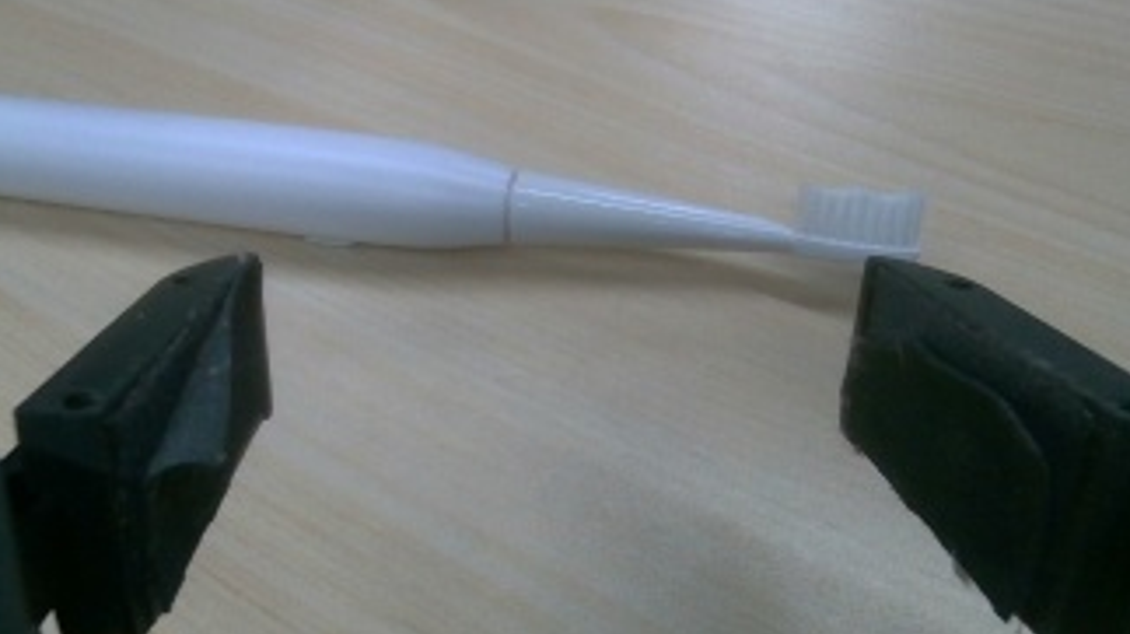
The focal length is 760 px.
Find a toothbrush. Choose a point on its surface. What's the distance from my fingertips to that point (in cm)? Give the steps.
Where the fingertips would meet: pixel (545, 285), depth: about 11.2 cm
Toothbrush: pixel (341, 187), depth: about 16.7 cm
Ahead = object depth - fingertip depth = 16.7 - 11.2 = 5.5 cm
Right of the fingertips: about -4.0 cm
Down from the fingertips: about -1.8 cm
Distance = sqrt(ahead^2 + right^2 + down^2) = sqrt(5.5^2 + (-4.0)^2 + (-1.8)^2) = 7.0 cm
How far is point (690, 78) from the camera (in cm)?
20.2
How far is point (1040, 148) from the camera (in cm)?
17.9
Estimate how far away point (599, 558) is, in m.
0.136
